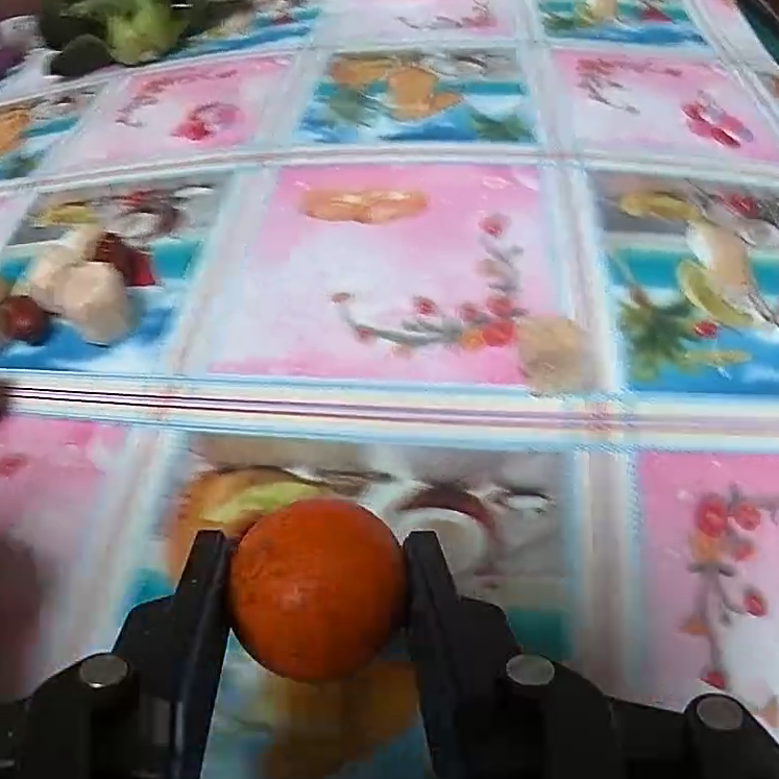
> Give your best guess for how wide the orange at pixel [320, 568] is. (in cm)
3.0 centimetres
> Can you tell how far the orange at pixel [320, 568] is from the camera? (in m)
0.101 metres
